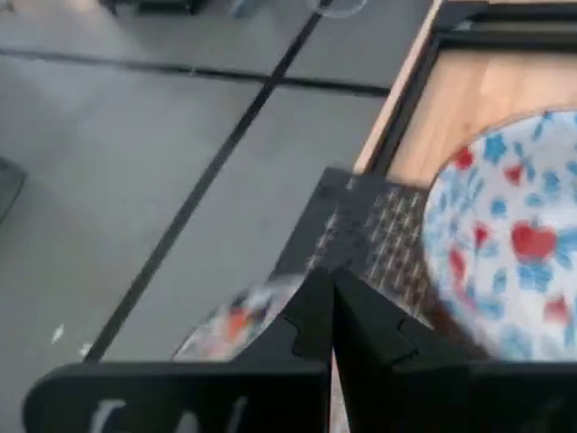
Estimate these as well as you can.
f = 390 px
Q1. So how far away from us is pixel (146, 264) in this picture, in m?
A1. Close to 1.603 metres.

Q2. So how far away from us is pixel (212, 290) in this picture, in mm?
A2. Looks like 1441 millimetres.

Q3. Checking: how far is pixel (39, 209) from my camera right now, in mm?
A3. The camera is 2008 millimetres from pixel (39, 209).

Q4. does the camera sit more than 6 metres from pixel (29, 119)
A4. no

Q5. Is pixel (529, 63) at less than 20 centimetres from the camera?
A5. no

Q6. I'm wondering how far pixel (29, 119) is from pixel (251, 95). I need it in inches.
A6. Looks like 63.0 inches.

